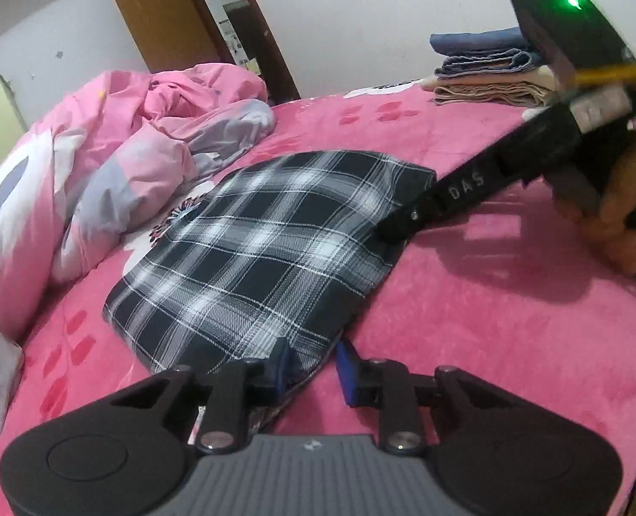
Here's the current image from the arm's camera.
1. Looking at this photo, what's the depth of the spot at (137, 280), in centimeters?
I'd estimate 26.0 cm.
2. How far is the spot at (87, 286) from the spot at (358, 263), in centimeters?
~45.4 cm
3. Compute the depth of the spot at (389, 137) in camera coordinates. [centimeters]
Maybe 39.1 cm.
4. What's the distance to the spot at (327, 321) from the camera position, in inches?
About 6.1 in.
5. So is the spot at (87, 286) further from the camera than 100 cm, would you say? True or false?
false
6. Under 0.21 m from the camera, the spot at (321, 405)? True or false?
true
